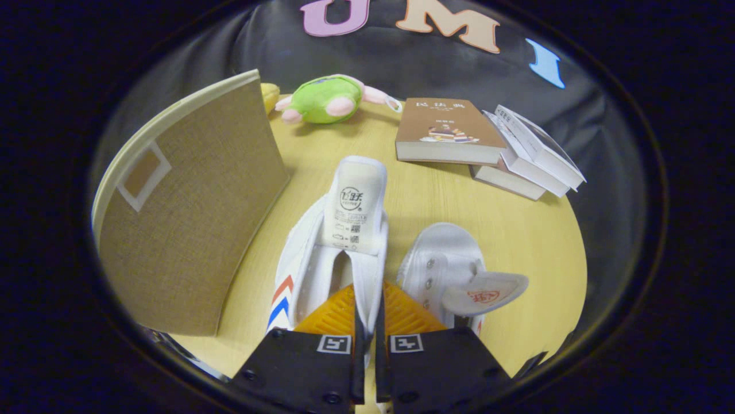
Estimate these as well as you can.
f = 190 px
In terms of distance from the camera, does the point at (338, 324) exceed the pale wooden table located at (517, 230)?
Nope
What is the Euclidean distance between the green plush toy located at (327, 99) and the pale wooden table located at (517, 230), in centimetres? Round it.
39
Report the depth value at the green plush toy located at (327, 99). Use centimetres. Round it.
25
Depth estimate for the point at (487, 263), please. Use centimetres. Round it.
20
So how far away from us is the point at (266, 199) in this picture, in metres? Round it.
0.20
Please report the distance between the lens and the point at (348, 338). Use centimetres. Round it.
7
